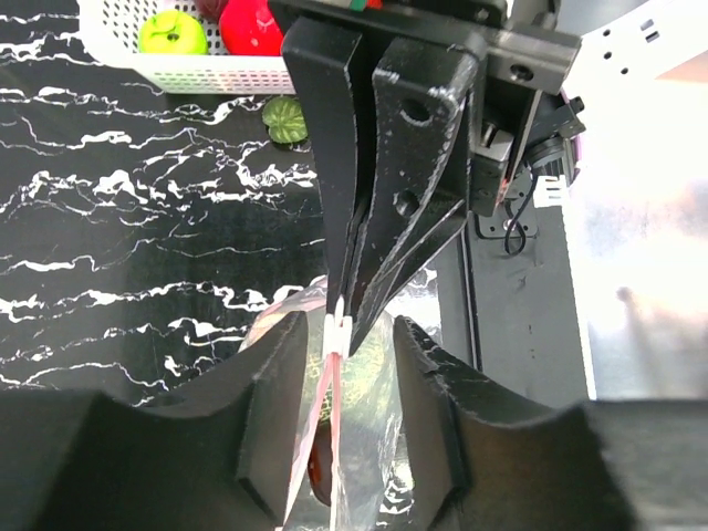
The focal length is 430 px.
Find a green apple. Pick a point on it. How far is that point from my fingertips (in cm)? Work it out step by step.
Where the fingertips would meet: at (350, 325), depth: about 14.9 cm
Green apple: at (170, 32), depth: about 42.6 cm
Ahead = object depth - fingertip depth = 42.6 - 14.9 = 27.7 cm
Right of the fingertips: about -18.3 cm
Down from the fingertips: about -25.6 cm
Distance = sqrt(ahead^2 + right^2 + down^2) = sqrt(27.7^2 + (-18.3)^2 + (-25.6)^2) = 41.9 cm
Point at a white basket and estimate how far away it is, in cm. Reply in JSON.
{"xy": [108, 22], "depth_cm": 40.0}
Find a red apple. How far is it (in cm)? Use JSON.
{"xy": [249, 30], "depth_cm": 43.4}
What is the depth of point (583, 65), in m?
0.350
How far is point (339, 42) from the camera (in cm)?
10.5
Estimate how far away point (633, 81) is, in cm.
33.8
